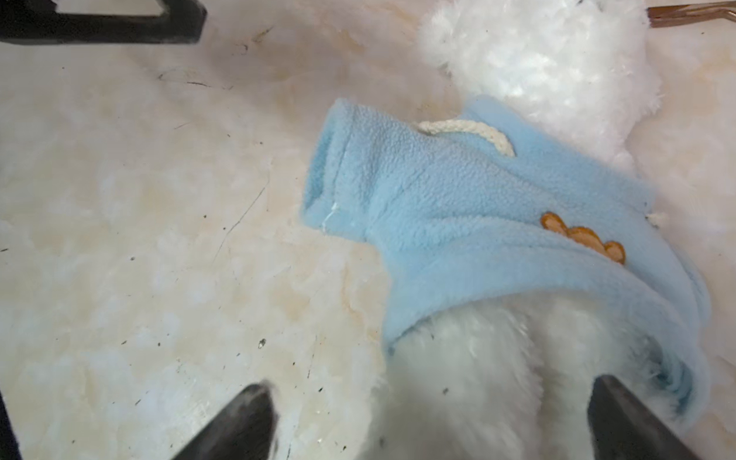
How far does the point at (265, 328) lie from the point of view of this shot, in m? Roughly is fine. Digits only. 0.24
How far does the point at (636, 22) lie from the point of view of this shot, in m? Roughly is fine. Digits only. 0.16
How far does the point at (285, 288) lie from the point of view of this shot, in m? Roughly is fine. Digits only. 0.25
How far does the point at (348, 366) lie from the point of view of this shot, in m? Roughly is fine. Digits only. 0.23
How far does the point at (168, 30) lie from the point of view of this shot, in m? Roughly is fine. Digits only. 0.17
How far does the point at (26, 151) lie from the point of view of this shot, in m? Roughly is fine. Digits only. 0.34
